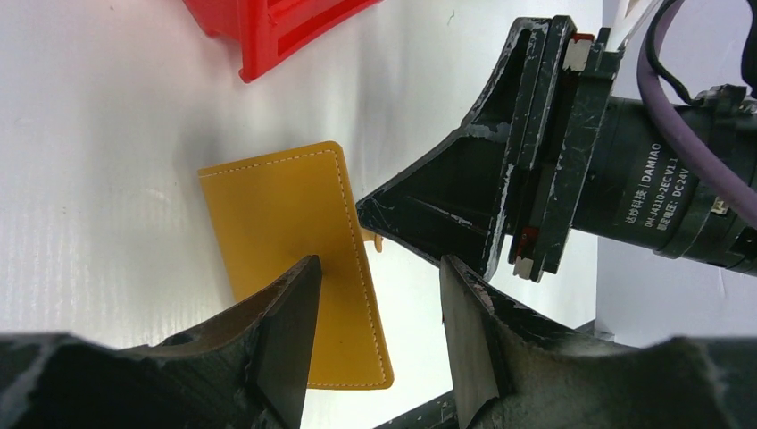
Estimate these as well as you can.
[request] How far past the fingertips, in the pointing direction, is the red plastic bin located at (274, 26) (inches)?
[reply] Estimated 3.1 inches.
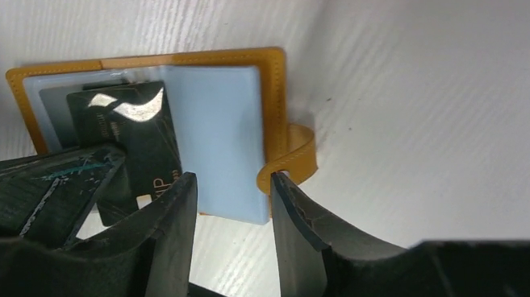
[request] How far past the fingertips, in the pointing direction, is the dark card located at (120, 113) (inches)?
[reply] Estimated 2.3 inches.
